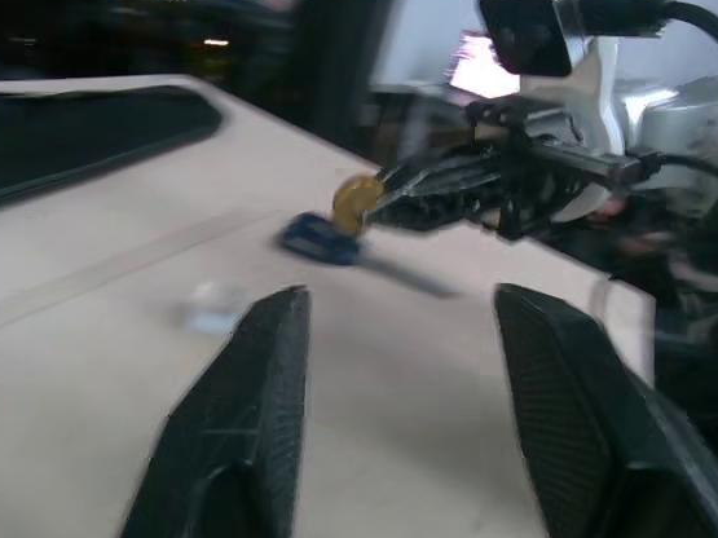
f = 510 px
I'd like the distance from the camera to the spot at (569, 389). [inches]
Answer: 2.7 inches
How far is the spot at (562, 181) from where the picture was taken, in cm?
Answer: 23.8 centimetres
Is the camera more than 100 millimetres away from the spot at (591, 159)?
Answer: yes
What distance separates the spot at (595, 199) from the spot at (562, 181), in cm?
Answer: 1.9 centimetres
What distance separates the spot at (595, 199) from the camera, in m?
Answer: 0.241 metres
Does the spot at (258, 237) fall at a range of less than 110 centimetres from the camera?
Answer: yes
